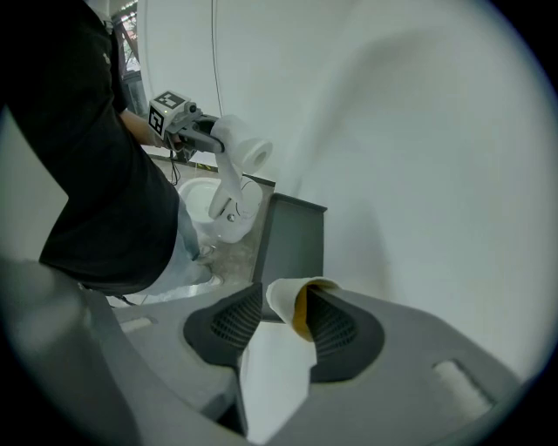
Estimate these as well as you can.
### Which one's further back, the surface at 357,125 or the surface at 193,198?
the surface at 193,198

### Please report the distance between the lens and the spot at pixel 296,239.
approximately 0.193m

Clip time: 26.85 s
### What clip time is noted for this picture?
The noted clip time is 26.85 s.

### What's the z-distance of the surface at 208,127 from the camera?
approximately 0.243m

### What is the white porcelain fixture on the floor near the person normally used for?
It looks like a toilet, which is used for relieving oneself and flushing the waste away.

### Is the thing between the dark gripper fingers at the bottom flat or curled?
It is curled over into a rounded shape.

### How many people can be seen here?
One person

